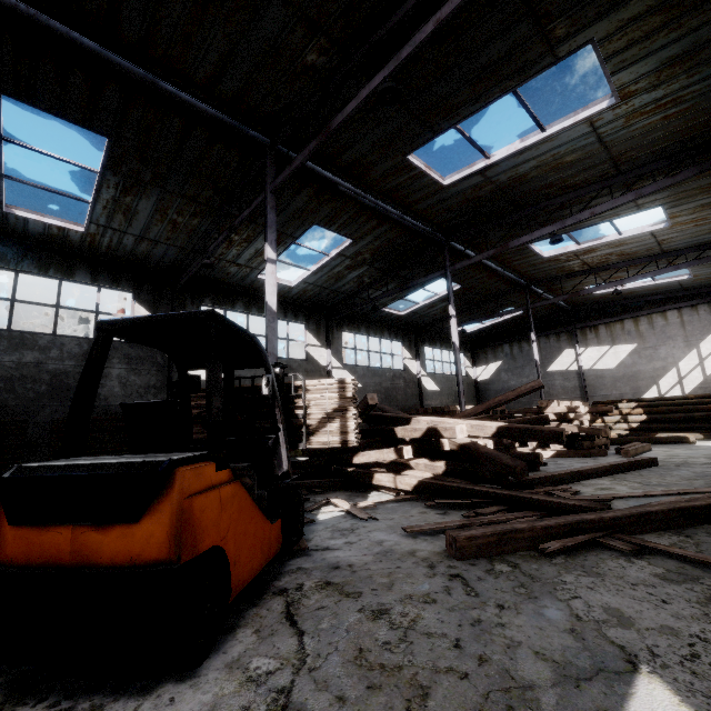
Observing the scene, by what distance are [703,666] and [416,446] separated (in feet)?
18.8

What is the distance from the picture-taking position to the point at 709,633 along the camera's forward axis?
7.27 feet

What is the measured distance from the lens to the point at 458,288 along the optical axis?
64.1ft

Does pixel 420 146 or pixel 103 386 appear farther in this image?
pixel 103 386

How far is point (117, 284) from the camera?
44.0ft

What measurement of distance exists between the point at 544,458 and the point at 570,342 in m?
16.8

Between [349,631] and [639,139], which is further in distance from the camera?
[639,139]

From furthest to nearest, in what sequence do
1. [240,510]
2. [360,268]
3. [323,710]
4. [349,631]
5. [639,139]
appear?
[360,268] → [639,139] → [240,510] → [349,631] → [323,710]

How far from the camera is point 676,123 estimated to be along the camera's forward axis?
331 inches

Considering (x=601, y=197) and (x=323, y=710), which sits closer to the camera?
(x=323, y=710)

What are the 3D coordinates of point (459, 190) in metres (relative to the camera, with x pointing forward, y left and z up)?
(11.28, -3.30, 5.24)

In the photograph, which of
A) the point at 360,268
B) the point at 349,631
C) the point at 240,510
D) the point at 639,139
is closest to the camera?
the point at 349,631

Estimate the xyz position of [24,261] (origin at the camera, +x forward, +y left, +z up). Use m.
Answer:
(11.71, 10.89, 3.09)

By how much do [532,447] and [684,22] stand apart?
1140cm

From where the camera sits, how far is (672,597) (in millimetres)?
2672

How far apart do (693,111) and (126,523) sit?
496 inches

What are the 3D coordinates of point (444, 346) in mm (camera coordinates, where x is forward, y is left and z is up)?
(27984, -7040, 743)

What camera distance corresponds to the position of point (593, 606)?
2.60 meters

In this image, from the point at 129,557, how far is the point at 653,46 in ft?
35.1

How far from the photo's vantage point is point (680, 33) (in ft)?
20.9

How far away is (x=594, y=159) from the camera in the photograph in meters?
9.70

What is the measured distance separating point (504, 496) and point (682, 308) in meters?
23.7

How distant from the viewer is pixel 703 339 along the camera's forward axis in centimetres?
2016
